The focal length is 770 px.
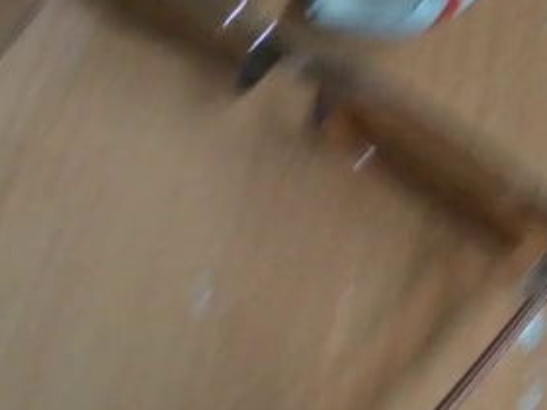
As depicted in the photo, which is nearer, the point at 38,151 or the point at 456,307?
the point at 456,307

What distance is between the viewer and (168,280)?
0.193 m

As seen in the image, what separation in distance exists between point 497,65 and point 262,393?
103 mm

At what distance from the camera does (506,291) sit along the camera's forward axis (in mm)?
180

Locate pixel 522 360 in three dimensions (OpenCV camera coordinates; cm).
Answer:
(5.9, 3.7, 17.5)

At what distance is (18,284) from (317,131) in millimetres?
85

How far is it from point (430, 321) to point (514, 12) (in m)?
0.086

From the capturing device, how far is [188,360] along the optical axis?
186 millimetres

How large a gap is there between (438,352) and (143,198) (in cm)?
8.4

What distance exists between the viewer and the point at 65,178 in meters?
0.204

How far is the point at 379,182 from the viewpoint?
0.630ft

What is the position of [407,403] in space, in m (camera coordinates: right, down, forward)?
(0.031, 0.046, 0.176)

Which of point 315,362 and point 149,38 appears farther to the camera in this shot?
point 149,38

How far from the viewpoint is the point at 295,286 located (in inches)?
7.38

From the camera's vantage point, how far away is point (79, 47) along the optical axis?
0.215m

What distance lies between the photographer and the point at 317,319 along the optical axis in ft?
0.605

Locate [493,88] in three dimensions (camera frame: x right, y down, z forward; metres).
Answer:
(0.057, -0.030, 0.195)

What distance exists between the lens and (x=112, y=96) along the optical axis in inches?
8.25

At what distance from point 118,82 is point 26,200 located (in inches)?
1.55

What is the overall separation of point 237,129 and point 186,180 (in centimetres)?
1.9
